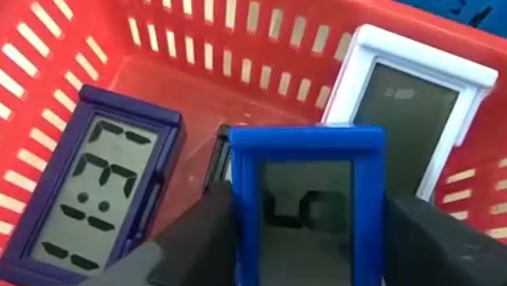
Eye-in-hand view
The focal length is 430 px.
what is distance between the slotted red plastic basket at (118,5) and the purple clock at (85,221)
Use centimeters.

6.8 centimeters

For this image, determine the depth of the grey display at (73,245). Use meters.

0.119 meters

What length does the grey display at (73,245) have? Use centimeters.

4.5 centimeters

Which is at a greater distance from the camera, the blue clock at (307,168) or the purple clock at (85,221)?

the purple clock

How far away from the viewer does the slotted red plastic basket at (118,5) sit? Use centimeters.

13.9 centimeters

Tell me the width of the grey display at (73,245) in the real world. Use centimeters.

2.1 centimeters

